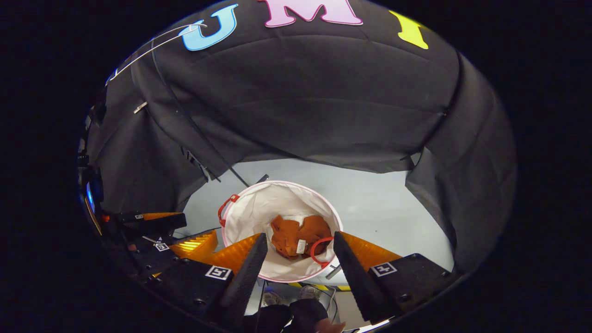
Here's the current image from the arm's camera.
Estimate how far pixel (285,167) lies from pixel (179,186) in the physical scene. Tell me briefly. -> Roughly 40.6 inches.
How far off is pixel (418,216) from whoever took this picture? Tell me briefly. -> Depth: 28.6 inches.
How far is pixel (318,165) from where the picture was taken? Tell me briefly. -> I'd say 44.1 inches.
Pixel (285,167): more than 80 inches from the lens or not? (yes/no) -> No.
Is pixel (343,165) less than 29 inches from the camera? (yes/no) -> No.
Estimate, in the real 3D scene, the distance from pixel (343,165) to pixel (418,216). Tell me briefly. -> ~28.6 inches
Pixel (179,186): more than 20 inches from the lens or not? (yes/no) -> Yes.
